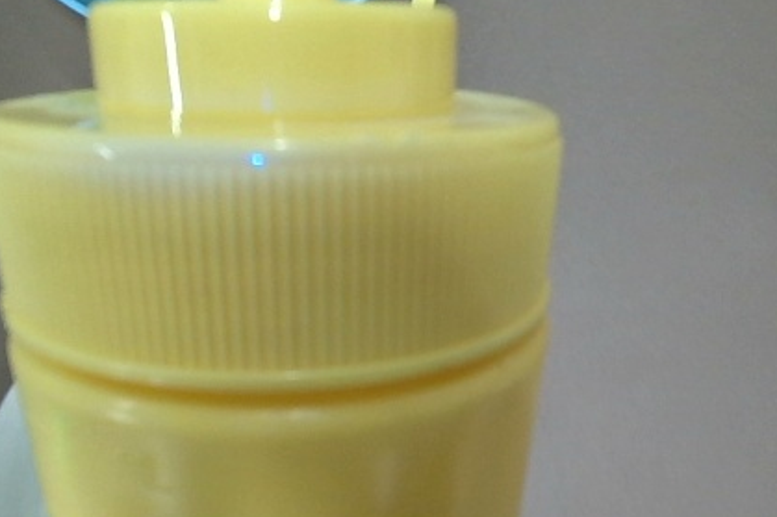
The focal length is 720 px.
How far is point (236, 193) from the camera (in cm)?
6.2
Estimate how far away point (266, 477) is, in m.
0.071
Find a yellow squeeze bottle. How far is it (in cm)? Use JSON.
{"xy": [269, 239], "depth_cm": 6.4}
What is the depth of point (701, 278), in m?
0.281
